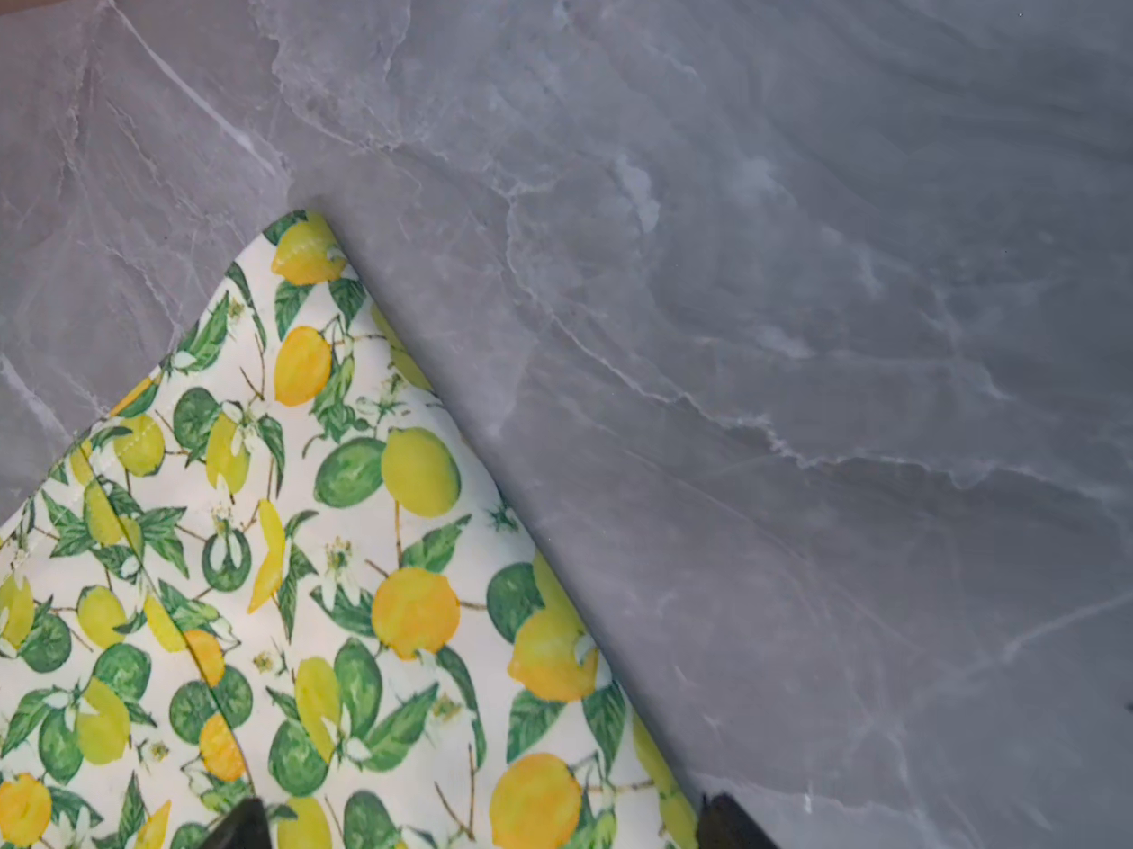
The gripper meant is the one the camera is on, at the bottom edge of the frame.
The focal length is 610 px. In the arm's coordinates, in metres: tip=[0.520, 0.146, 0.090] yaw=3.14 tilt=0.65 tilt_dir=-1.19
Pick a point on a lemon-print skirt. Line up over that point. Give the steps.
Lemon-print skirt: pixel (267, 606)
Where the gripper would land: (556, 733)
Offset right in the image ≈ -0.090 m
Offset up in the image ≈ 0.028 m
Image right, in the arm's axes = (cos(yaw), sin(yaw)) = (cos(3.14), sin(3.14)) = (-1.000, 0.002)
Image up, in the arm's axes = (-sin(yaw), cos(yaw)) = (-0.002, -1.000)
Move = offset right * image right + offset up * image up = -0.090 * (-1.000, 0.002) + 0.028 * (-0.002, -1.000) = (0.090, -0.028) m
Target = tip + move = (0.520, 0.146) + (0.090, -0.028) = (0.610, 0.118) m
Distance to move = sqrt(0.090^2 + (-0.028)^2) = 0.094 m
Lined up already (within 0.02 m)? 0.094 >= 0.02, so no
